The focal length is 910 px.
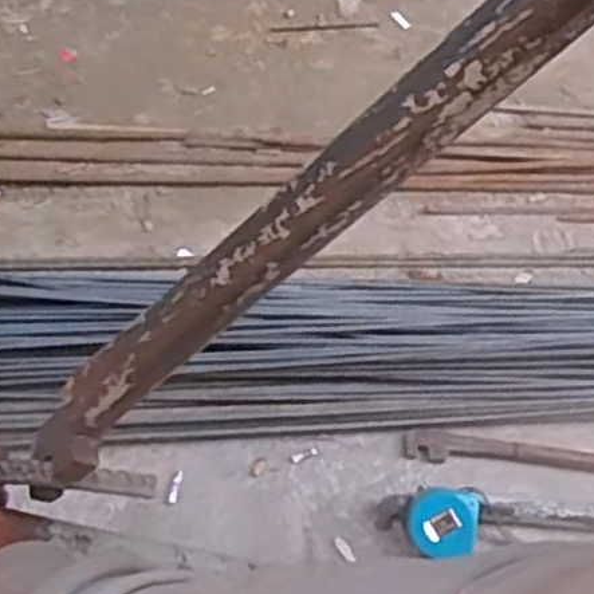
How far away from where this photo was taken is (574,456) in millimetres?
1141

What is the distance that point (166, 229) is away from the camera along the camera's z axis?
127.8cm

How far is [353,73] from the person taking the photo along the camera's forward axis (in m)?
1.52

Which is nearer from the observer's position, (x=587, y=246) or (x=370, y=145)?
(x=370, y=145)

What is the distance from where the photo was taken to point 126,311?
113.9 centimetres

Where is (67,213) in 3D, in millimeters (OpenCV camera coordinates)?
(-322, -117, 1271)

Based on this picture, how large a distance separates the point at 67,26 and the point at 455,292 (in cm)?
80.4

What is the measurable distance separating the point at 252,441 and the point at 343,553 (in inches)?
6.52

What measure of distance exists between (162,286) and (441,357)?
0.37 metres

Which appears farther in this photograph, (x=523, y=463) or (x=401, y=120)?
(x=523, y=463)

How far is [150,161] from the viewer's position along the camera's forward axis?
135.0 cm

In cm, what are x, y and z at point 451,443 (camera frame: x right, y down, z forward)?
(18.8, 17.8, 112.1)

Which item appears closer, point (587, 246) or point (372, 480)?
point (372, 480)

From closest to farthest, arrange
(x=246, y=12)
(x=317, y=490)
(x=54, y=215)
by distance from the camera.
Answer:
(x=317, y=490), (x=54, y=215), (x=246, y=12)

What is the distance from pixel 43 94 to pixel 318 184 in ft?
3.84

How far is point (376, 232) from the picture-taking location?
1.33m

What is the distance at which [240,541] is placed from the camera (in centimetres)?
103.6

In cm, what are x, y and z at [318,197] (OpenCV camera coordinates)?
(0.8, -3.8, 34.4)

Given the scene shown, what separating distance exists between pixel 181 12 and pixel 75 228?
52.4 centimetres

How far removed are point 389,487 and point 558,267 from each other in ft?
1.49

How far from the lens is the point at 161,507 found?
1034 millimetres

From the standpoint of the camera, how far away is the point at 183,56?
150.4cm

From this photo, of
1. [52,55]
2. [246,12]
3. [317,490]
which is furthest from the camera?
[246,12]
